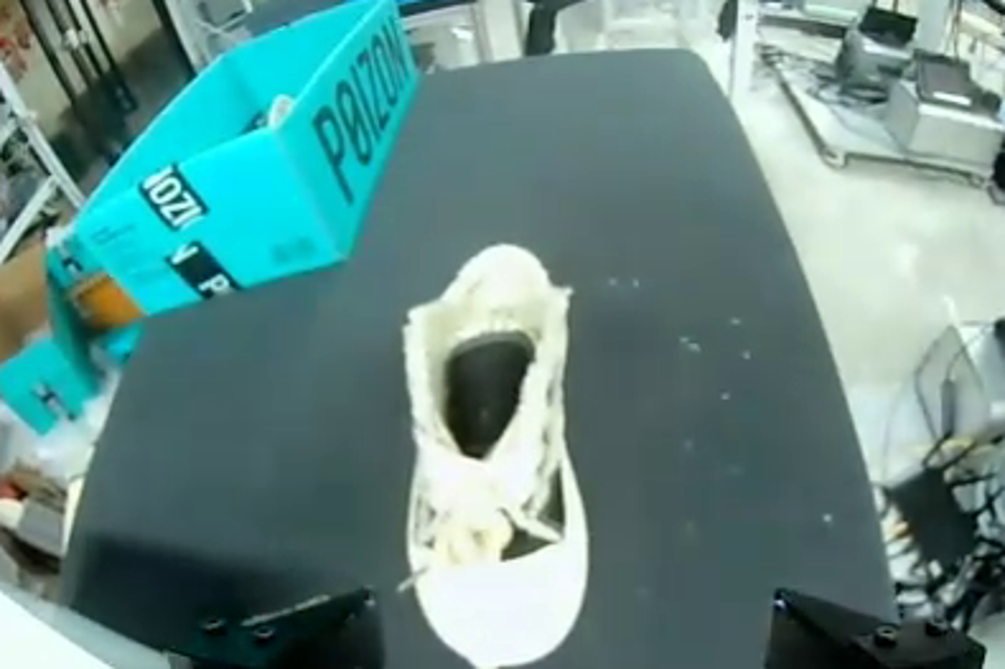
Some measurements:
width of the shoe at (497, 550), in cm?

7.3 cm wide.

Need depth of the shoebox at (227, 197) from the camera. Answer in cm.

It's roughly 36.3 cm from the lens.

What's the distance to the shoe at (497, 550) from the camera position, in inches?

Its depth is about 9.6 in.

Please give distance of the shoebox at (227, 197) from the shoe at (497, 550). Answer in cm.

Somewhere around 37.9 cm.

